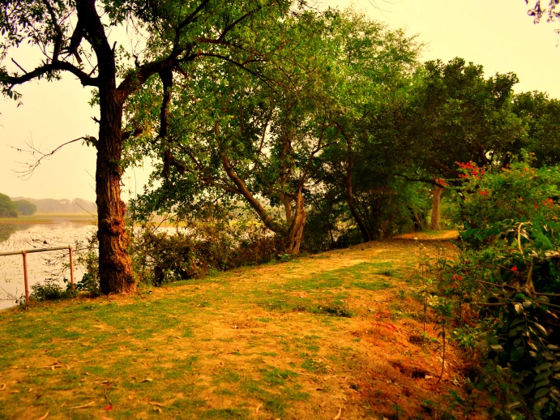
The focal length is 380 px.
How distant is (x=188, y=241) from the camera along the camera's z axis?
11025 mm

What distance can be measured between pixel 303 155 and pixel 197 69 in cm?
680

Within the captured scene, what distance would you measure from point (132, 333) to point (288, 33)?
28.3 ft

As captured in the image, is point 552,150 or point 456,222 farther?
point 552,150

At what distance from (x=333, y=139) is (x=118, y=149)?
1149 cm

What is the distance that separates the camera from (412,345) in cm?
525

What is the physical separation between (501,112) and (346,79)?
7.15m

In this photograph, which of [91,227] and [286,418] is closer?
[286,418]

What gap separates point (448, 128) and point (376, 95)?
135 inches

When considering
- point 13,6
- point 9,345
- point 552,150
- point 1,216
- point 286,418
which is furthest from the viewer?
point 1,216

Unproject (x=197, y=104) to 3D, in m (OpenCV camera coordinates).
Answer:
(-2.09, -2.67, 9.51)

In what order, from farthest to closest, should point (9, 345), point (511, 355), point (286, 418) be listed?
1. point (9, 345)
2. point (286, 418)
3. point (511, 355)

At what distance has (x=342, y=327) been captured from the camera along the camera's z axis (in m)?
5.61

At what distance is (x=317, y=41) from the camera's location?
37.7ft

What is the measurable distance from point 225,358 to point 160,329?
1615 mm

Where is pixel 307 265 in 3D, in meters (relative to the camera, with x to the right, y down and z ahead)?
(0.84, 1.70, 11.63)

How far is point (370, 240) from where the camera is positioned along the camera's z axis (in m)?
19.5

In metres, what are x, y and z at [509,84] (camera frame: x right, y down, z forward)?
(9.69, -5.30, 16.35)

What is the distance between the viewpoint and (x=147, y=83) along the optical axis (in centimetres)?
1045

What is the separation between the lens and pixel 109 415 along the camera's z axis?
3103 millimetres

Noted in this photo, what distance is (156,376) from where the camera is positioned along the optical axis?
3846mm

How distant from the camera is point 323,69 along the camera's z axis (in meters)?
11.9

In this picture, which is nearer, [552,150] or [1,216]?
[552,150]
